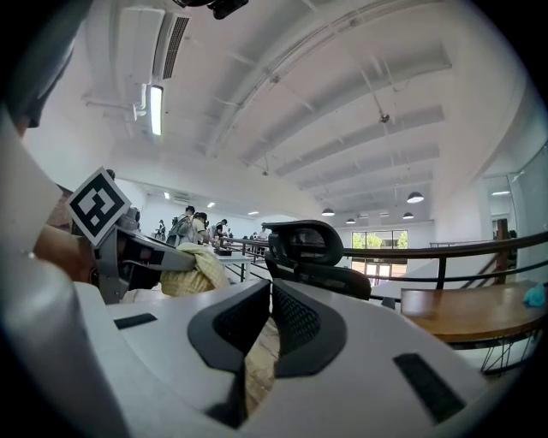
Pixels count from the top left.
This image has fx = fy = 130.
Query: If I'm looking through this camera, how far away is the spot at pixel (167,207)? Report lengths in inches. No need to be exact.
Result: 165 in.
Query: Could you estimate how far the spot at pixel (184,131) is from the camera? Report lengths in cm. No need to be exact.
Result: It's roughly 251 cm from the lens.
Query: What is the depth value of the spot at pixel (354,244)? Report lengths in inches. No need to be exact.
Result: The camera is 216 in from the spot at pixel (354,244).
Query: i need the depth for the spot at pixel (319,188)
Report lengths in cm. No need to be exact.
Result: I'd say 479 cm.
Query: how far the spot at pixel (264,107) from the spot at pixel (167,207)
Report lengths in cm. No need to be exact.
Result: About 485 cm apart.
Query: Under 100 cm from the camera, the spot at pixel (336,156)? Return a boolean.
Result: false
